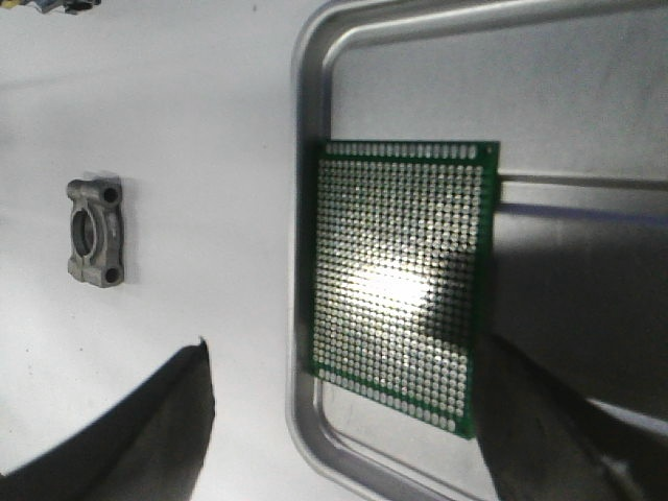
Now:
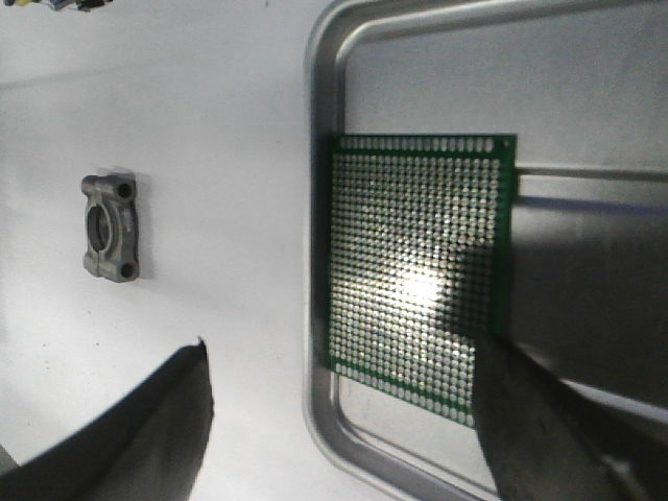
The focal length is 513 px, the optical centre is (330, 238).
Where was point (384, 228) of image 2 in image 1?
[369, 233]
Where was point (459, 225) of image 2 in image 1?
[443, 232]
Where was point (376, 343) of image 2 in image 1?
[359, 349]
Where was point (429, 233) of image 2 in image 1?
[413, 239]
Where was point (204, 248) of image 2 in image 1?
[189, 253]
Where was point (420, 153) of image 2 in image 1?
[404, 160]
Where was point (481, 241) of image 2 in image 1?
[464, 247]
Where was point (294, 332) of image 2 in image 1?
[279, 338]
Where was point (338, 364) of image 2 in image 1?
[322, 370]
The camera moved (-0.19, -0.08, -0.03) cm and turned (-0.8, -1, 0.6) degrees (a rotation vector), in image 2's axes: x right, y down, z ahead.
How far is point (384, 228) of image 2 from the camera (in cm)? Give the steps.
Match in image 1: (369, 233)
Lens distortion: small
With the camera's turn undone = (369, 233) rotated by (0.8, 1, -0.6) degrees = (378, 225)
Disparity in x = 378 - 384 = -6 px, too small to triangulate
Depth by eye ≈ 15.5 cm
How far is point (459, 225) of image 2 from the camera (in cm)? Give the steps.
Match in image 1: (443, 232)
Lens distortion: small
With the camera's turn undone = (443, 232) rotated by (0.8, 1, -0.6) degrees = (452, 224)
Disparity in x = 452 - 459 = -7 px, too small to triangulate
Depth by eye ≈ 13.8 cm
